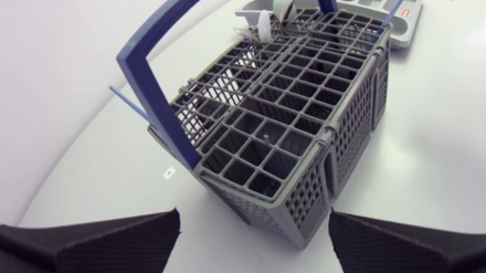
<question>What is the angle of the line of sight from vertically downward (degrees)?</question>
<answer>45 deg</answer>
